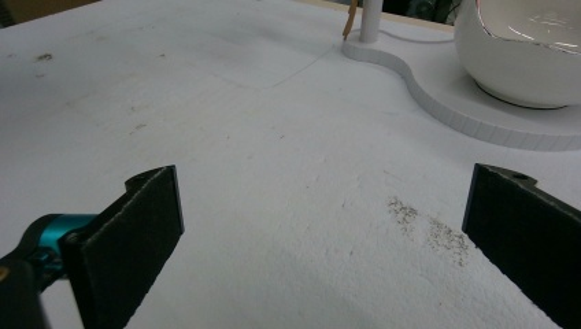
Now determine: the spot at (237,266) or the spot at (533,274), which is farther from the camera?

The spot at (237,266).

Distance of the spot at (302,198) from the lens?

Approx. 19.6cm.

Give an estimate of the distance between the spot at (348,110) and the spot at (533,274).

Approx. 20.5cm.

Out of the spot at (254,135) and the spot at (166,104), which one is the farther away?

The spot at (166,104).

